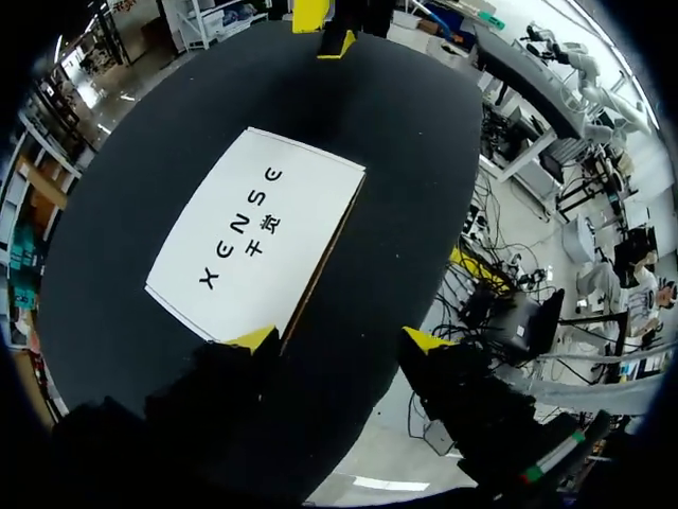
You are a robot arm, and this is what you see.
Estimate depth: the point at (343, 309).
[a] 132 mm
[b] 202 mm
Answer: [b]
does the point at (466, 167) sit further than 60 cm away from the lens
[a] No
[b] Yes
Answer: [a]
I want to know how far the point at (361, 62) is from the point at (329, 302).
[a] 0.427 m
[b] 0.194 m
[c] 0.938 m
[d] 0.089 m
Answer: [a]
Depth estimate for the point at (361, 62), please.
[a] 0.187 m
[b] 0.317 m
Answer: [b]
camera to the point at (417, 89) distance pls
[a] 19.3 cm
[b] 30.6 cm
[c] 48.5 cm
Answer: [b]
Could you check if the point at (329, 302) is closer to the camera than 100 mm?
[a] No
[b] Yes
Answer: [a]
